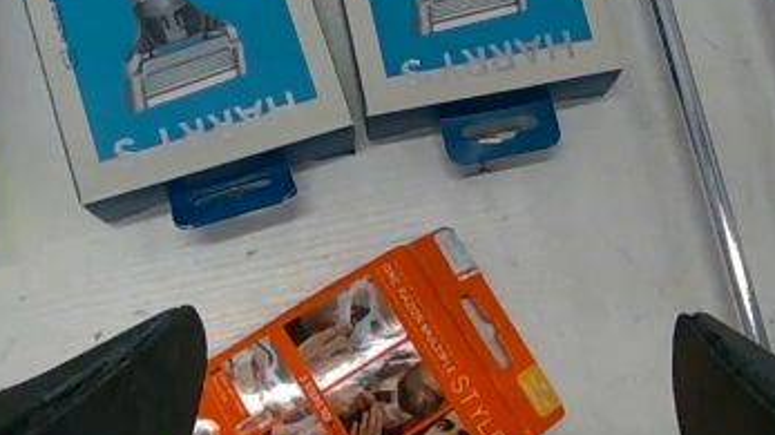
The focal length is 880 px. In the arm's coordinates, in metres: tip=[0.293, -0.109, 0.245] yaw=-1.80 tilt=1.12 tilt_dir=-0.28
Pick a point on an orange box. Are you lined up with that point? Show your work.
Orange box: at (394, 393)
Spot straight below the gripper: (410, 384)
Offset right in the image ≈ -0.006 m
Offset up in the image ≈ -0.004 m
Image right, in the arm's axes = (cos(yaw), sin(yaw)) = (cos(-1.80), sin(-1.80)) = (-0.227, -0.974)
Image up, in the arm's axes = (-sin(yaw), cos(yaw)) = (0.974, -0.227)
Move = offset right × image right + offset up × image up = -0.006 × (-0.227, -0.974) + (-0.004) × (0.974, -0.227) = (-0.003, 0.007) m
New position = tip + move = (0.293, -0.109) + (-0.003, 0.007) = (0.290, -0.102) m
Distance to move = √((-0.003)² + 0.007²) = 0.008 m
Lined up (within 0.02 m)? 0.008 < 0.02, so yes
